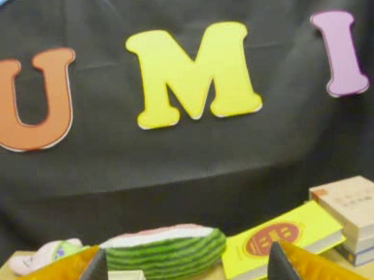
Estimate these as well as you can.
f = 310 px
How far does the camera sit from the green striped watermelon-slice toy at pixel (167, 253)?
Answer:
Roughly 0.599 meters.
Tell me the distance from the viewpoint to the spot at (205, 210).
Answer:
Roughly 0.892 meters.
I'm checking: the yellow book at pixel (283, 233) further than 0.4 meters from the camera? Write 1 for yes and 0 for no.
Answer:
1
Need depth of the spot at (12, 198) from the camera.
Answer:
Roughly 0.841 meters.
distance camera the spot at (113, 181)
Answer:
Roughly 0.861 meters.
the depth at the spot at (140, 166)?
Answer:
Roughly 0.865 meters.
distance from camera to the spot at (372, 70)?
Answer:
Roughly 0.887 meters.
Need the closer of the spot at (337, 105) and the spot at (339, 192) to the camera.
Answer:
The spot at (339, 192).
